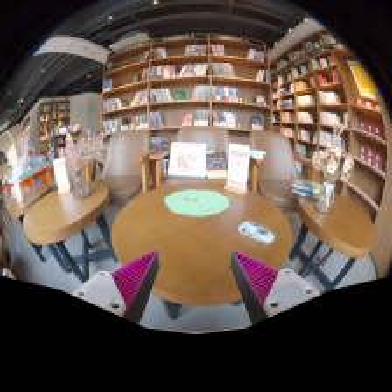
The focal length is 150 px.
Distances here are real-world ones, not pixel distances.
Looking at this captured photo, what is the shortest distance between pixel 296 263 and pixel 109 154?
6.079 feet

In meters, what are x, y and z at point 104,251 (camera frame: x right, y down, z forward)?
(-0.585, 0.354, 0.797)

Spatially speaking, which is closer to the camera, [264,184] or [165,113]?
[264,184]

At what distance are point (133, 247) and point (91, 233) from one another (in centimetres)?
112.8

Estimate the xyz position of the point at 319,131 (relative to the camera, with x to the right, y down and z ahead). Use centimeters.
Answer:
(203.2, -104.4, 171.1)

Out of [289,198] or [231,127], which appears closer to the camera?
[289,198]

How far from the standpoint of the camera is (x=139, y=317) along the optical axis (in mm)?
72

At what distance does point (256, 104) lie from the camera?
180.7 cm

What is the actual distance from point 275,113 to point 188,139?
12.250 feet

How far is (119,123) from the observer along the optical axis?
201.4cm

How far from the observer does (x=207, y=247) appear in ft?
1.239

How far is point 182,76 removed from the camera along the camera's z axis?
1614mm

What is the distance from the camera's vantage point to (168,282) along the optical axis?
27.6cm

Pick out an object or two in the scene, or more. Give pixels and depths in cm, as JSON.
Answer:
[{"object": "small grey-and-white mouse", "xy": [256, 231], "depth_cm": 40.7}, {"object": "card stand", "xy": [238, 168], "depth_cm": 65.9}, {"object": "round wooden table", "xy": [176, 246], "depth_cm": 38.2}, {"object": "white sign", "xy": [188, 162], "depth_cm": 122.1}, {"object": "green round mat", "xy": [197, 203], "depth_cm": 59.1}]

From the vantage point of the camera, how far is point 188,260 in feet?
1.110

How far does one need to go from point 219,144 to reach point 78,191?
1114 millimetres

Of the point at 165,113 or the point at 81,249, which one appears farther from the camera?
the point at 165,113

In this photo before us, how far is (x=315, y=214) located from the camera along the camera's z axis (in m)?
0.499
